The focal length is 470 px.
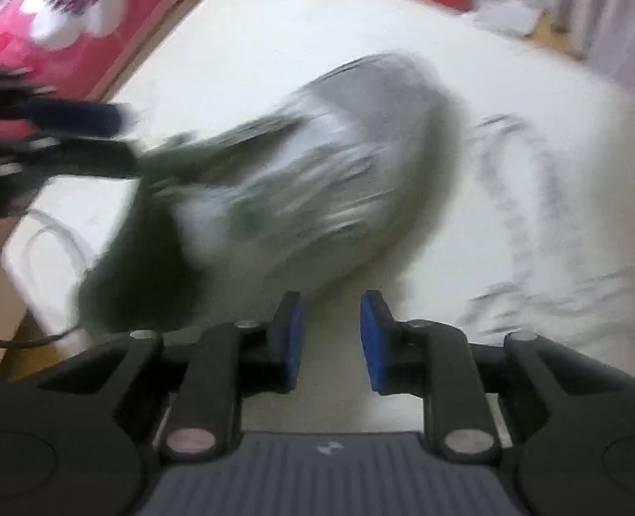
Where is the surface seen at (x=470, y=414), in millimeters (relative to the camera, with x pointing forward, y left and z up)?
(66, -23, -24)

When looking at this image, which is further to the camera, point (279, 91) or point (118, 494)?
point (279, 91)

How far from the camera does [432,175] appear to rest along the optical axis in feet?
0.96

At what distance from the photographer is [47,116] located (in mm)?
184

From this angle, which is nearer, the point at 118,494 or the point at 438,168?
the point at 118,494

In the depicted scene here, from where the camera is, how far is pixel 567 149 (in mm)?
270

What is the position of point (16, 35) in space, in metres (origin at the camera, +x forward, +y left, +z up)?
(0.636, 0.537, 0.369)

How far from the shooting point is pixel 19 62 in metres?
0.64

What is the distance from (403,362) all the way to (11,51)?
85.4cm

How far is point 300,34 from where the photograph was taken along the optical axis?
0.36 metres

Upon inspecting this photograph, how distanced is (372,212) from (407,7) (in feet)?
0.66

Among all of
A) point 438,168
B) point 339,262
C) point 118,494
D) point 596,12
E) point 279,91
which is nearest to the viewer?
point 118,494

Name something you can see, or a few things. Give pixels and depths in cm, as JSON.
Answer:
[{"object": "blurred shoe", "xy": [322, 193], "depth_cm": 23.6}]

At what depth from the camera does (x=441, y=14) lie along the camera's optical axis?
0.33m

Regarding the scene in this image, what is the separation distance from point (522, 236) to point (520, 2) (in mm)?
996

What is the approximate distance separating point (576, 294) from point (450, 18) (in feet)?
0.74

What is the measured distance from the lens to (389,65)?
0.27m

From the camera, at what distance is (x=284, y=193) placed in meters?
0.23
